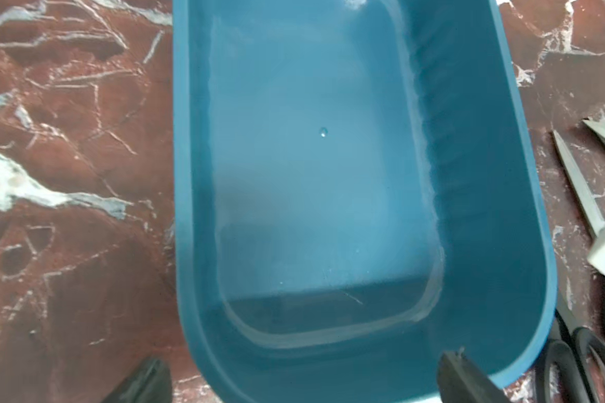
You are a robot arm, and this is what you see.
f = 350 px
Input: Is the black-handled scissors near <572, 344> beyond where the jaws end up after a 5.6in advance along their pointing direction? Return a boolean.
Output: False
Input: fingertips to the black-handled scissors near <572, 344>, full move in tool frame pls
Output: 17.6cm right, 11.0cm down, 9.3cm forward
